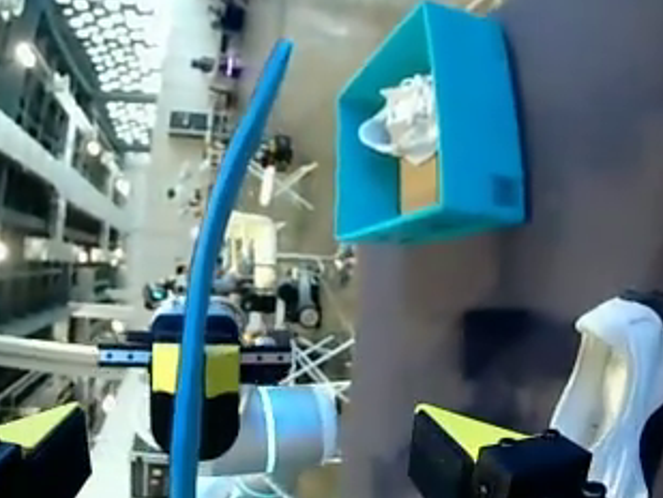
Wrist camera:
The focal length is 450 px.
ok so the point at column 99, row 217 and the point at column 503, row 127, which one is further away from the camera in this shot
the point at column 99, row 217
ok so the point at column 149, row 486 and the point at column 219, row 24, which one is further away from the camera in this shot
the point at column 219, row 24
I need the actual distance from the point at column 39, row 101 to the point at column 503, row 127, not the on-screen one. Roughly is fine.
7.6 m
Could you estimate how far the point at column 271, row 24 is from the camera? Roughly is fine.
6.0 m
